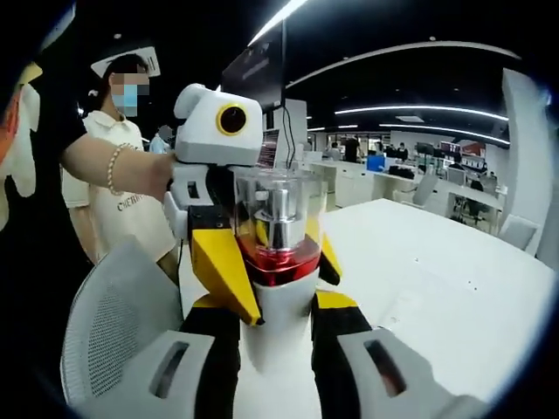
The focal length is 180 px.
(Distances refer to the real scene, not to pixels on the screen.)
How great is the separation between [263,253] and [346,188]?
3.13m

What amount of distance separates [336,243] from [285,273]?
0.54 meters

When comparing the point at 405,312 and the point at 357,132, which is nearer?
the point at 405,312

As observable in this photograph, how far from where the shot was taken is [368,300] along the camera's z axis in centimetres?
32.3

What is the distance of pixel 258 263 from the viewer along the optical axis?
0.08 metres

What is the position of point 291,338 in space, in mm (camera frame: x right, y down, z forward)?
(9, 79, 94)

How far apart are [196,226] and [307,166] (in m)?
3.84

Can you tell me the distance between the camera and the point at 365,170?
2.63m

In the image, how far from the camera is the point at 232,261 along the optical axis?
0.08 meters

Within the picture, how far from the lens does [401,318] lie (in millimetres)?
255

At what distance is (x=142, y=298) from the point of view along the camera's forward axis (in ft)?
0.78

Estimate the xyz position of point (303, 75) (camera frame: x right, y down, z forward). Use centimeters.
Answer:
(57.7, -290.9, 317.0)

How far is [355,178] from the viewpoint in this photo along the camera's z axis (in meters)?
2.73

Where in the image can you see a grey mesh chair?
[119, 319]

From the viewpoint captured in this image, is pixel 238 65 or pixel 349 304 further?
pixel 238 65

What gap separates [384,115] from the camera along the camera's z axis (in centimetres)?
462.5

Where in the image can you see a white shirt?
[131,225]

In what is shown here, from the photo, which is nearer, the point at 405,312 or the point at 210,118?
the point at 210,118

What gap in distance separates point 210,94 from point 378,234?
67.8 centimetres
